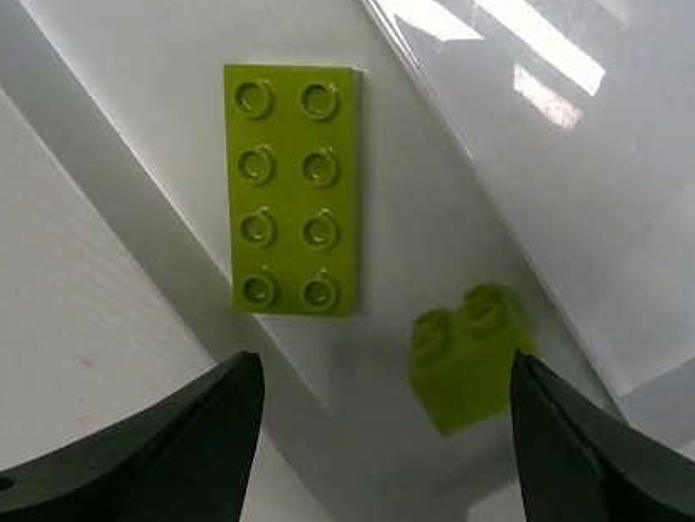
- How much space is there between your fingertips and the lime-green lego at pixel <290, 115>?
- Approximately 6.6 centimeters.
